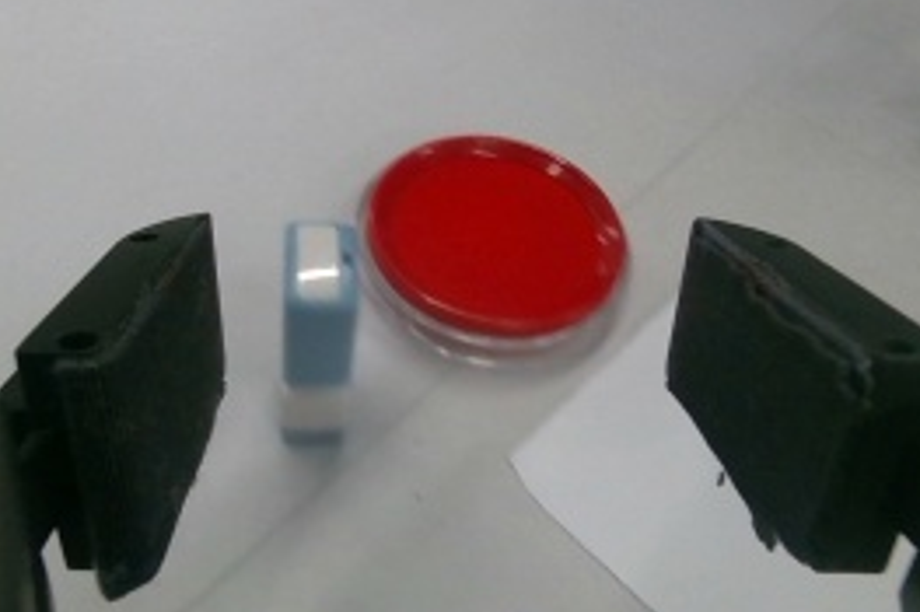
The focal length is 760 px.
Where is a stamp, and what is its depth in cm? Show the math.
Location: (323, 326)
Edge pixels: (285, 331), (355, 333)
Size in pixels = √((355 − 285)² + (333 − 331)²) = 70 px
Real size ≈ 1.4 cm
Distance = focal length × real size ÷ size in pixels = 760 × 1.4 ÷ 70 = 15.2 cm
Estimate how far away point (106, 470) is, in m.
0.077
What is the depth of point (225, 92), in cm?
26.3
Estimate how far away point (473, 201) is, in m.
0.225
